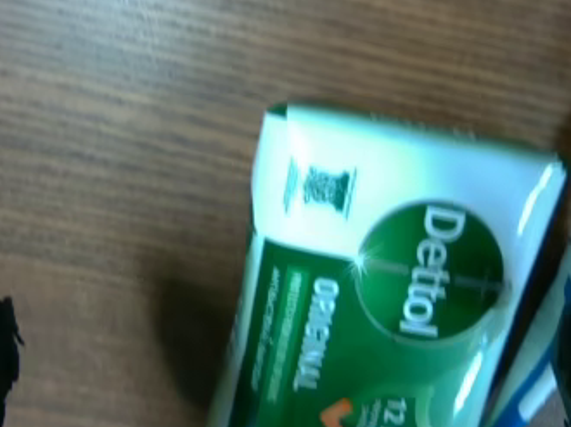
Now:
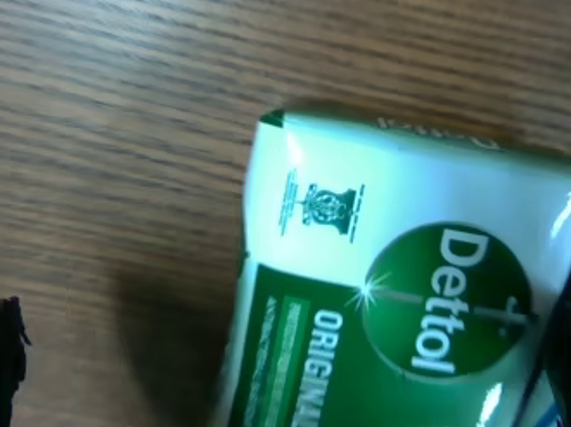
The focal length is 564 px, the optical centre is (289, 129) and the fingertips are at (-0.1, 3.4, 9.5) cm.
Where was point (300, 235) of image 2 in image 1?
[301, 213]
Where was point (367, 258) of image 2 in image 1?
[360, 232]
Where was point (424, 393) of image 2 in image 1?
[411, 354]
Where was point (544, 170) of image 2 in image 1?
[514, 155]
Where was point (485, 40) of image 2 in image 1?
[466, 45]
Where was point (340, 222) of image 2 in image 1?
[336, 200]
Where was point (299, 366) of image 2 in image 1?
[301, 330]
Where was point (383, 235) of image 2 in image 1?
[374, 212]
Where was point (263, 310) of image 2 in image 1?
[269, 279]
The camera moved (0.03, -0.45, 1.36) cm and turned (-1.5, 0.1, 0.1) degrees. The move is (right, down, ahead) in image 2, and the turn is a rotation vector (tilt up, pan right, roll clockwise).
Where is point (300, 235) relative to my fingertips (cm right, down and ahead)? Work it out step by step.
Same point in image 1: (301, 213)
Lens distortion: small
Corrected for the turn = (301, 213) rotated by (1.5, -0.1, -0.1) degrees = (300, 198)
Disparity in y = 198 - 235 = -37 px
Pixels from centre = 198 - 129 = 69 px
Depth = (focal length * move down - pixels from centre * move ahead) / disparity = (564 * (-0.45) - 69 * 1.36) / (-37) = (-253.8 - 93.84) / (-37) = -347.64 / (-37) = 9.4 cm
Right of the camera = (x - centre x) * depth / focal length = (300 - 289) * 9.4 / 564 = 0.2 cm
Down from the camera = (y - centre y) * depth / focal length = (235 - 129) * 9.4 / 564 = 1.8 cm
From the fingertips = (right, down, depth) - fingertips = (0.2, 1.8, 9.4) - (-0.1, 3.4, 9.5) = (0.3, -1.6, -0.1) cm
If I closed now, would that point be between the fingertips? maybe
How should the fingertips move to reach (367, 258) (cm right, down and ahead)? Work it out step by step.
Same point in image 1: (360, 232)
Lens distortion: small
Corrected for the turn = (360, 232) rotated by (1.5, -0.1, -0.1) degrees = (359, 217)
Disparity in y = 217 - 258 = -41 px
Pixels from centre = 217 - 129 = 88 px
Depth = (focal length * move down - pixels from centre * move ahead) / disparity = (564 * (-0.45) - 88 * 1.36) / (-41) = (-253.8 - 119.68) / (-41) = -373.48 / (-41) = 9.1 cm
Right of the camera = (x - centre x) * depth / focal length = (367 - 289) * 9.1 / 564 = 1.3 cm
Down from the camera = (y - centre y) * depth / focal length = (258 - 129) * 9.1 / 564 = 2.1 cm
From the fingertips = (right, down, depth) - fingertips = (1.3, 2.1, 9.1) - (-0.1, 3.4, 9.5) = (1.4, -1.3, -0.4) cm
If I closed now, would that point be between the fingertips? maybe
